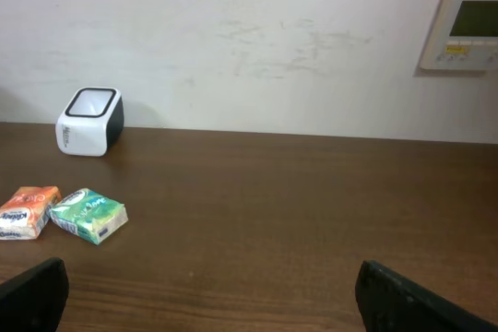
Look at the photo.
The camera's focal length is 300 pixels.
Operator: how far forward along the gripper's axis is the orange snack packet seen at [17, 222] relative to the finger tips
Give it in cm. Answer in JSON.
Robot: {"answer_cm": 20.1}
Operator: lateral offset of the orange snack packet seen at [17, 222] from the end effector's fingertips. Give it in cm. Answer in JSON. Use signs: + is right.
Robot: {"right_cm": -21.7}
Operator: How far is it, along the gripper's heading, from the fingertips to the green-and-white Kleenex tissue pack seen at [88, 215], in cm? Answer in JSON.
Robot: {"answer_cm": 21.5}
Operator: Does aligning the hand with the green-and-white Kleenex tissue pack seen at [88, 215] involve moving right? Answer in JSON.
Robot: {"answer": false}
